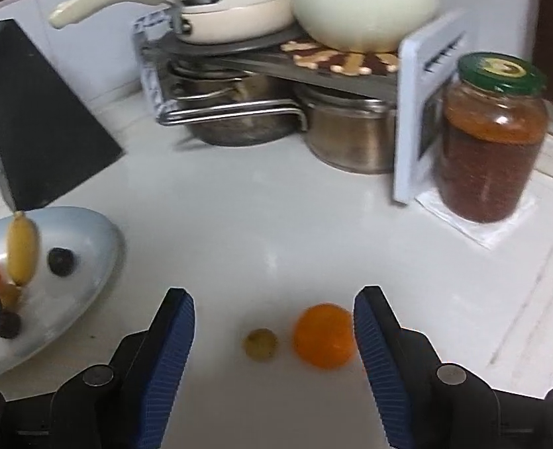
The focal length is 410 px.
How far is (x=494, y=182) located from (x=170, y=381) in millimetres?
328

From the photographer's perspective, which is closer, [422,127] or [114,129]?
[422,127]

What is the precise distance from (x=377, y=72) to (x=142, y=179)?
1.013 ft

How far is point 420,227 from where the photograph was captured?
373mm

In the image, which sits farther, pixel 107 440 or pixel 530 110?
pixel 530 110

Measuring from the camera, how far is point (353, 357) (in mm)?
281

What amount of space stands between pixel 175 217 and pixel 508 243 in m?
0.337

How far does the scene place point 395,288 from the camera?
1.063 ft

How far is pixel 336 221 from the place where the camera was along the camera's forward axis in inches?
15.53

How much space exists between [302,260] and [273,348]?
0.330ft

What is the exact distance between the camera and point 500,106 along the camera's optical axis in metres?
0.287

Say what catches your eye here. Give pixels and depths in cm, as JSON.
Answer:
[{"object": "pale blue oval plate", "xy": [89, 244], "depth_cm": 38.6}, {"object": "small greenish-brown fruit", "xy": [259, 344], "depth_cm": 27.9}]

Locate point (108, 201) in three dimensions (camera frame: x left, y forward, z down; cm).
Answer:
(20.0, 45.8, -2.5)

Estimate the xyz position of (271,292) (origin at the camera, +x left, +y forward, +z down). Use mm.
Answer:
(4, 337, 57)

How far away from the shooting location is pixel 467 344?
27.4 centimetres

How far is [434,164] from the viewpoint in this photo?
1.315 feet

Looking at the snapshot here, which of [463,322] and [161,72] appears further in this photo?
[161,72]

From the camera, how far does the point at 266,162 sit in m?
0.485
